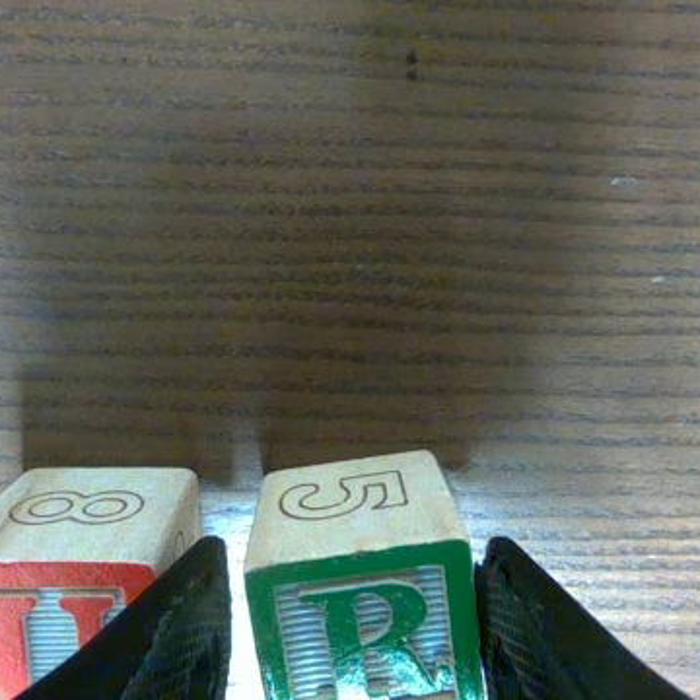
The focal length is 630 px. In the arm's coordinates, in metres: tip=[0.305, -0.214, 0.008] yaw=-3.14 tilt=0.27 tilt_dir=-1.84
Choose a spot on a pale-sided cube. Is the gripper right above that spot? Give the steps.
Pale-sided cube: at (358, 562)
Going straight down, the gripper lands at: (342, 574)
Error right in the image ≈ 0.002 m
Error up in the image ≈ 0.008 m
Image right, in the arm's axes = (cos(yaw), sin(yaw)) = (cos(-3.14), sin(-3.14)) = (-1.000, -0.002)
Image up, in the arm's axes = (-sin(yaw), cos(yaw)) = (0.002, -1.000)
Move = error right × image right + error up × image up = 0.002 × (-1.000, -0.002) + 0.008 × (0.002, -1.000) = (-0.002, -0.008) m
New position = tip + move = (0.305, -0.214) + (-0.002, -0.008) = (0.303, -0.222) m
Length of the move = √((-0.002)² + (-0.008)²) = 0.008 m
Lined up (within 0.02 m)? 0.008 < 0.02, so yes
